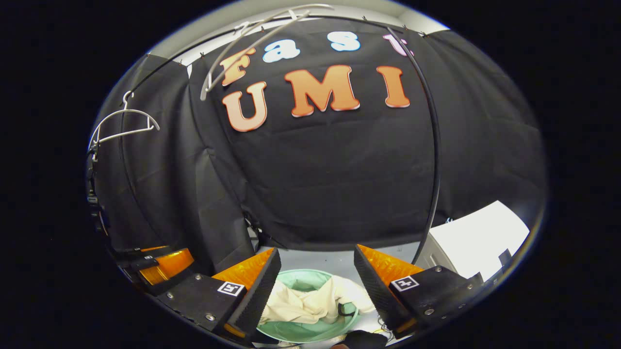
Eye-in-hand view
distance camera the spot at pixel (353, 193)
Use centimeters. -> 94.1 cm.
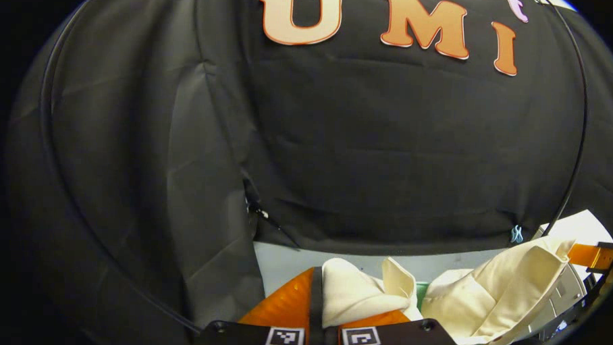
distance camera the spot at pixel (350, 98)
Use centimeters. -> 69.8 cm.
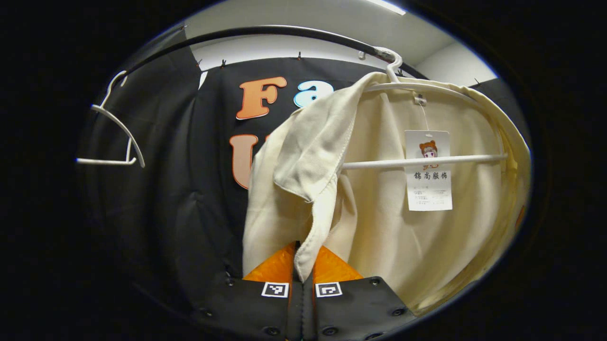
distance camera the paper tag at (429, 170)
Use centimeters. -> 10.4 cm.
